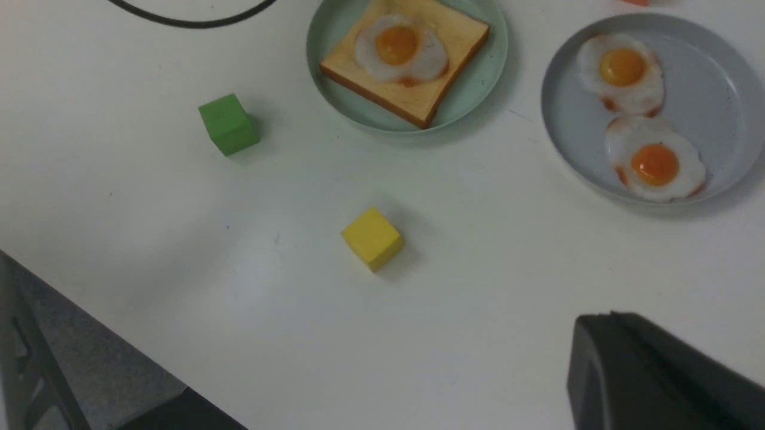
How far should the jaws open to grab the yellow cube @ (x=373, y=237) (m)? 0.043 m.
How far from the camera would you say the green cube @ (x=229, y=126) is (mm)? 473 mm.
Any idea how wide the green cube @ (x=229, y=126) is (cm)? 3.7 cm.
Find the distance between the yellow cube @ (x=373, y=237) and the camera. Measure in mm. 431 mm.
